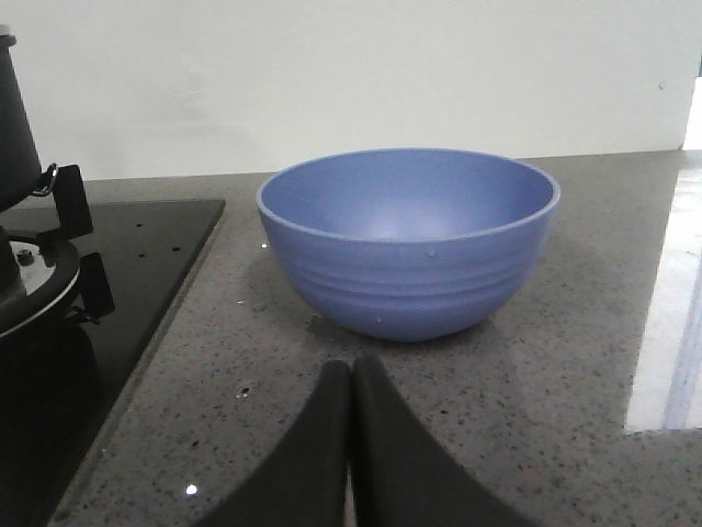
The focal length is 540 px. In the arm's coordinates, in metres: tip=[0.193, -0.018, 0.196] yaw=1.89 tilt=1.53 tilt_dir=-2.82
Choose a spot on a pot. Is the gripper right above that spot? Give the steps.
Pot: at (13, 122)
Going straight down, the gripper lands: below the picture
Offset right in the picture ~ -0.180 m
Offset up in the picture ~ 0.206 m
Picture right, in the arm's axes = (cos(yaw), sin(yaw)) = (cos(1.89), sin(1.89)) = (-0.314, 0.949)
Picture up, in the arm's axes = (-sin(yaw), cos(yaw)) = (-0.949, -0.314)
Move = offset right * picture right + offset up * picture up = -0.180 * (-0.314, 0.949) + 0.206 * (-0.949, -0.314) = (-0.139, -0.236) m
Goal = tip + move = (0.193, -0.018) + (-0.139, -0.236) = (0.054, -0.254) m
Length of the move = sqrt((-0.139)**2 + (-0.236)**2) = 0.274 m
Lined up (within 0.02 m)? 0.274 >= 0.02, so no
